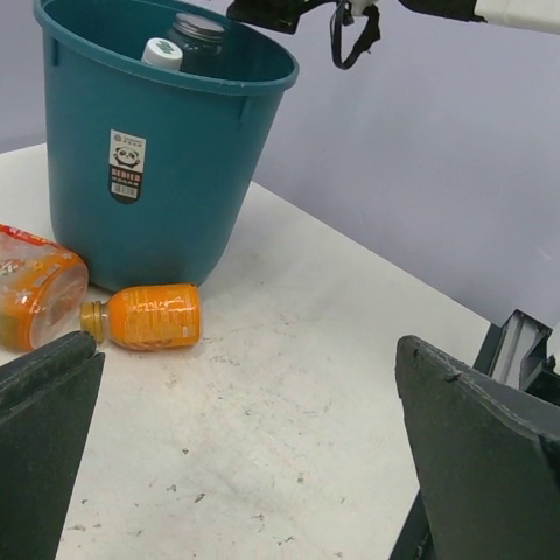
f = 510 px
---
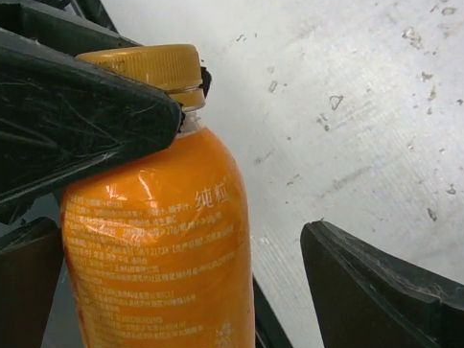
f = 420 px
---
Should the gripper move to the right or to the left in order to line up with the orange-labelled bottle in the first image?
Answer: Left.
